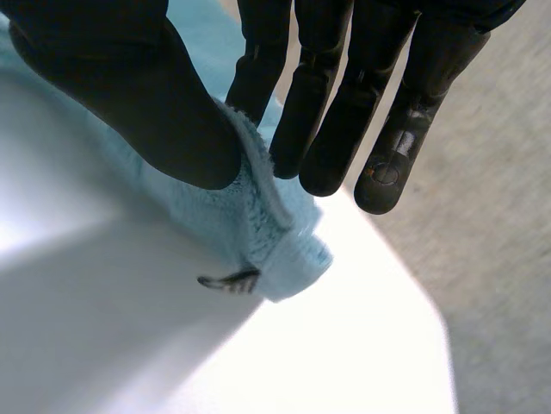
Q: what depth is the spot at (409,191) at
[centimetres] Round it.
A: 62 centimetres.
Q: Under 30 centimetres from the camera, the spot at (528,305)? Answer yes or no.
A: No.
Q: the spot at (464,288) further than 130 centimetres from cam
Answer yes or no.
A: No.
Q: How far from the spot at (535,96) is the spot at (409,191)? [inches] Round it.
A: 9 inches.
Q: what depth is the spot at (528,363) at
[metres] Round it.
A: 0.62 metres.
